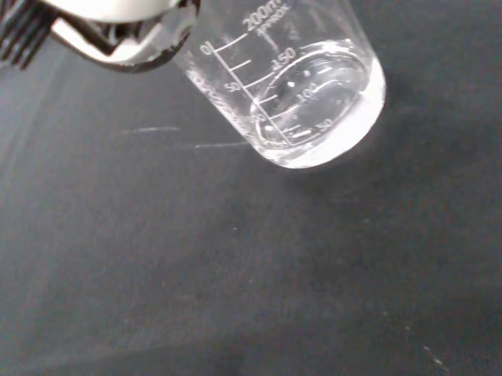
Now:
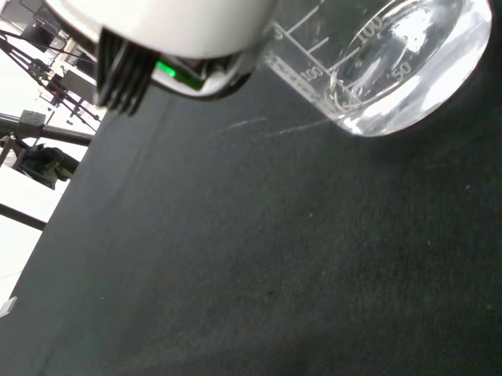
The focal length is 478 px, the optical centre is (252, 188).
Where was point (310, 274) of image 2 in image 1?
[238, 281]
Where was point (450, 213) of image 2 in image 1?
[355, 240]
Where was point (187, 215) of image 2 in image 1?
[94, 214]
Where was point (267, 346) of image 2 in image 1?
[200, 343]
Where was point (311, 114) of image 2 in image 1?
[228, 134]
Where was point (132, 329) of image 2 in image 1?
[38, 327]
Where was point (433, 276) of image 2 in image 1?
[343, 288]
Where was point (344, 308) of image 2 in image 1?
[272, 311]
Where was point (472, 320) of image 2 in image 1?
[374, 322]
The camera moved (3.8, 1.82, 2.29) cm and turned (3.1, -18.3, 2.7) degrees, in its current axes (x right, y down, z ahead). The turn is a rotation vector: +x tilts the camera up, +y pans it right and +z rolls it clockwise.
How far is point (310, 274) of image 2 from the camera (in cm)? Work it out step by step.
In image 1: (238, 281)
Lens distortion: small
With the camera's turn undone = (238, 281) rotated by (-3.1, 18.3, -2.7) degrees = (401, 310)
Parallax in x = 401 - 310 = 91 px
Pixels from centre = 401 - 252 = 149 px
Depth = (focal length * move right - pixels from centre * move ahead) / parallax = (478 * 3.8 - 149 * 2.29) / 91 = (1816.4 - 341.21) / 91 = 1475.19 / 91 = 16.2 cm
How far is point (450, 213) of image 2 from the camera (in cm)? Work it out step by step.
In image 1: (355, 240)
Lens distortion: small
With the camera's turn undone = (355, 240) rotated by (-3.1, 18.3, -2.7) degrees = (538, 266)
Parallax in x = 538 - 450 = 88 px
Pixels from centre = 538 - 252 = 286 px
Depth = (focal length * move right - pixels from centre * move ahead) / parallax = (478 * 3.8 - 286 * 2.29) / 88 = (1816.4 - 654.94) / 88 = 1161.46 / 88 = 13.2 cm
